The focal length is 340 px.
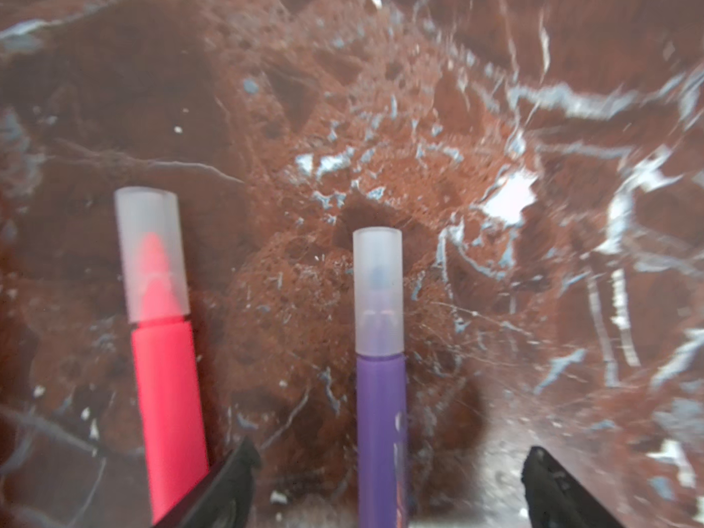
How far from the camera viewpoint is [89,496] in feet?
0.365

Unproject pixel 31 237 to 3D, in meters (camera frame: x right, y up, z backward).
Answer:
(-0.099, 0.007, -0.118)

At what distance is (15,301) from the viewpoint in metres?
0.117

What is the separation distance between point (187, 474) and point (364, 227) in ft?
0.283

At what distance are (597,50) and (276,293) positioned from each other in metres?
0.139

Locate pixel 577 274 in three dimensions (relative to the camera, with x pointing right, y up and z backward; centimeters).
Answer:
(7.9, -0.3, -11.0)

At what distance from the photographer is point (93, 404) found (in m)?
0.113

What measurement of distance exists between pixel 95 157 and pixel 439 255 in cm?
11.6

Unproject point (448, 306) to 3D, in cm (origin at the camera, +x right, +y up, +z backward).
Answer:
(3.3, -1.4, -11.1)

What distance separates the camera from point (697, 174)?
11.1cm

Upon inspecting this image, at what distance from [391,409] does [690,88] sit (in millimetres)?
152

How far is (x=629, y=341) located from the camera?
0.352 ft

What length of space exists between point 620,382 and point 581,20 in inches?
4.79

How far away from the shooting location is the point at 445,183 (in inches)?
4.49

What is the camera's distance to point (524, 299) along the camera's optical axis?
0.110 metres

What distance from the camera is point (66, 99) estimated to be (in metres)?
0.121

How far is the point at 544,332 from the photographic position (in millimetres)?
109
